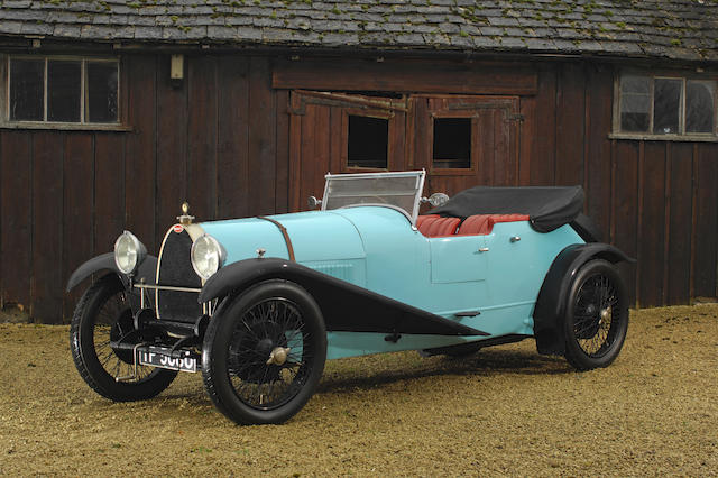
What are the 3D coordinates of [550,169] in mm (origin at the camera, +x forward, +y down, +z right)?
(9867, -808, 2240)

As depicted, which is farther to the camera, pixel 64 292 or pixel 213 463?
pixel 64 292

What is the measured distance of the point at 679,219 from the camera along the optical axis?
10.3 m

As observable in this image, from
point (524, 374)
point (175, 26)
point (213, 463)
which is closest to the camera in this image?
point (213, 463)

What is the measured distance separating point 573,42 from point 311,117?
10.2ft

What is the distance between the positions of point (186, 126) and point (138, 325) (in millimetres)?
4534

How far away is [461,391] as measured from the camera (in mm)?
5512

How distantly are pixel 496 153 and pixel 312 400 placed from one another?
17.3 feet

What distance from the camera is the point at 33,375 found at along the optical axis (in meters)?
6.28

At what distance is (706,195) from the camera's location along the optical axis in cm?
1037

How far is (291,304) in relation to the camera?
4.56m

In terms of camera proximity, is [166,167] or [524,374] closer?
[524,374]

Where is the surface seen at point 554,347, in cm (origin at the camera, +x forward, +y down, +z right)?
(599, 77, 139)

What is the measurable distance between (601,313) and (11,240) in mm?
6143

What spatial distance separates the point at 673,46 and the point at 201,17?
5.46 metres

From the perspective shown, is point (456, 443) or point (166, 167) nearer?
point (456, 443)

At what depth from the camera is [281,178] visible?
30.4 feet

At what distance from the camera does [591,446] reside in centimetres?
412

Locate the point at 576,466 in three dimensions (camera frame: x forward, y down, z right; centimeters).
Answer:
(378, 102, 97)

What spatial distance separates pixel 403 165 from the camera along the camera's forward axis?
957 centimetres

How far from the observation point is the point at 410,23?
9.41 m

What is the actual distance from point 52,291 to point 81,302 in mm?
4117

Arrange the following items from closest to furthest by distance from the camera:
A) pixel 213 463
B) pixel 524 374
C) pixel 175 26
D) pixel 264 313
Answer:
pixel 213 463, pixel 264 313, pixel 524 374, pixel 175 26
